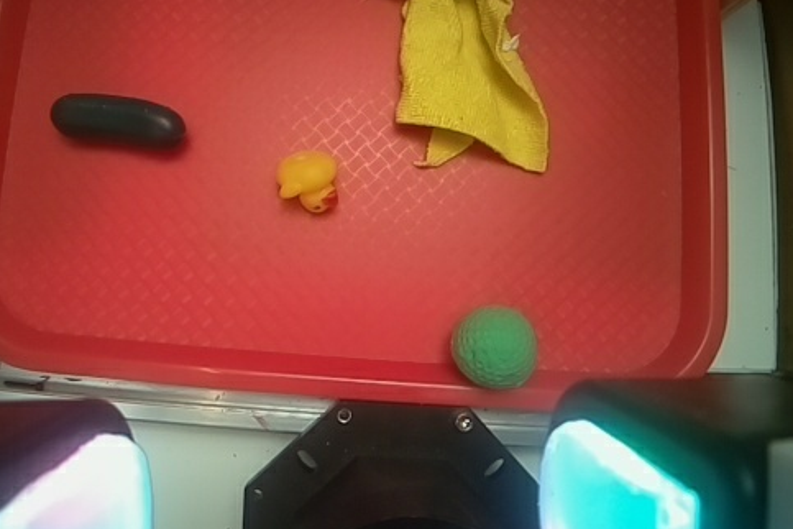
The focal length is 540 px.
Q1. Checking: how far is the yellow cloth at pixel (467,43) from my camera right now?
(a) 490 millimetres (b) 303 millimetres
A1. b

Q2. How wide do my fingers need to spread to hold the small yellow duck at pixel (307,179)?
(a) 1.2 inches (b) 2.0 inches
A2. a

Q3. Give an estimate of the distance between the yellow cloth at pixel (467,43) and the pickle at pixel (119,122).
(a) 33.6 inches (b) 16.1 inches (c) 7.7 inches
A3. c

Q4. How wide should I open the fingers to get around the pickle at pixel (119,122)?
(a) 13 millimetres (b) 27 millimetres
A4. b

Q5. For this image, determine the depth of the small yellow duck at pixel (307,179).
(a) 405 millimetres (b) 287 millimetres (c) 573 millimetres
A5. b

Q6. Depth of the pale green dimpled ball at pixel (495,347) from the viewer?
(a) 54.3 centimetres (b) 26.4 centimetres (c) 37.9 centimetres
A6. b

